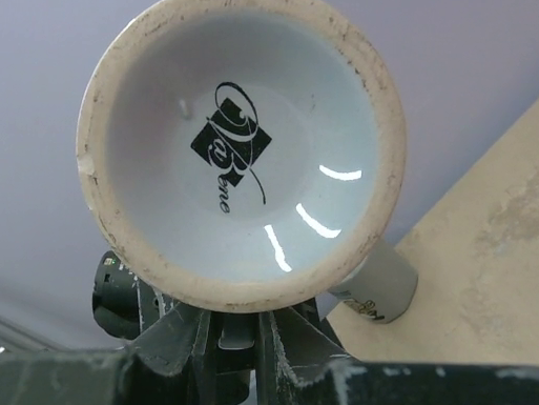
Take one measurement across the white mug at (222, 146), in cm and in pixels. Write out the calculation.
Actual size ≈ 6.5 cm
Opposite edges: (77, 146), (405, 146)
Apparent size = 405 - 77 = 328 px
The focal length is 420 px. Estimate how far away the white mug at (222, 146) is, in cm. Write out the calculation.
Depth = focal length · actual size / apparent size = 420 · 6.5 / 328 = 8.3 cm
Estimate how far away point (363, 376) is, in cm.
3.3
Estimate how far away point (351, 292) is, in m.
0.570
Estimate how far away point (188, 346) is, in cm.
8.2
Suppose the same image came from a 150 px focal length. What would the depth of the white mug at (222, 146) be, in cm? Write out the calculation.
Depth = focal length · actual size / apparent size = 150 · 6.5 / 328 = 3.0 cm
